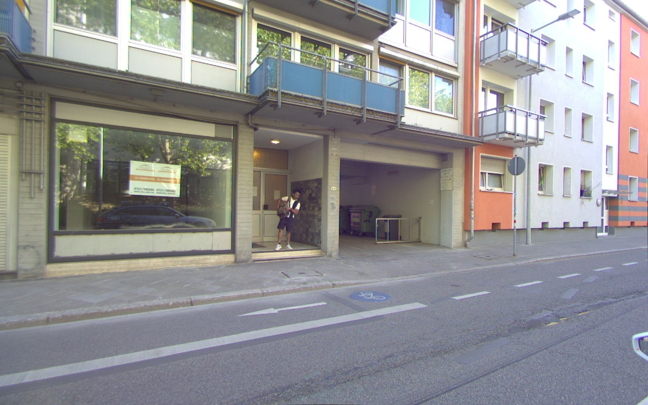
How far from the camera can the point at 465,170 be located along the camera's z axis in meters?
12.3

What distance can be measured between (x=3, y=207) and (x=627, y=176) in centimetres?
2815

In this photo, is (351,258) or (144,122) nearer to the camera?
(144,122)

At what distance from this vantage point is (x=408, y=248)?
11.1 meters

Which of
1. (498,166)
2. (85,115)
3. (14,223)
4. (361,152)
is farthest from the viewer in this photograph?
(498,166)

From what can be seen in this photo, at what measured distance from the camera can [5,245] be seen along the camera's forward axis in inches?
240

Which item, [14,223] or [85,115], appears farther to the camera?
[85,115]

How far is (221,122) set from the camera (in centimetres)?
808

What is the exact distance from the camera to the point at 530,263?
960 cm

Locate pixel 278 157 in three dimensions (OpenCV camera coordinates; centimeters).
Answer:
(-167, -160, 1164)

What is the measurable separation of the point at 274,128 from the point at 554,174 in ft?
44.7

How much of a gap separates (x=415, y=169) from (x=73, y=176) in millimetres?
12280

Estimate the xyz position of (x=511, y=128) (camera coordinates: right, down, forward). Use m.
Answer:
(6.56, -2.60, 11.81)

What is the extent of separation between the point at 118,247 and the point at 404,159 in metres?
8.85

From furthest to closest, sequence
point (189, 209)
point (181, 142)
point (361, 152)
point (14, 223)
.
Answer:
point (189, 209), point (361, 152), point (181, 142), point (14, 223)

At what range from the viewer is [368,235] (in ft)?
48.8

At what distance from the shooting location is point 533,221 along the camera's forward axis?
574 inches

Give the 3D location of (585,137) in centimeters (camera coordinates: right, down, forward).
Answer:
(1343, -337, 1726)

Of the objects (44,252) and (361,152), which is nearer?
(44,252)

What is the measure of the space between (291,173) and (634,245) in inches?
593

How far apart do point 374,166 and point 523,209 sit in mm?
6673

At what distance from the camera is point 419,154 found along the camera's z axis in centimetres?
1205

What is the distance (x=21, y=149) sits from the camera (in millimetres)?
6129
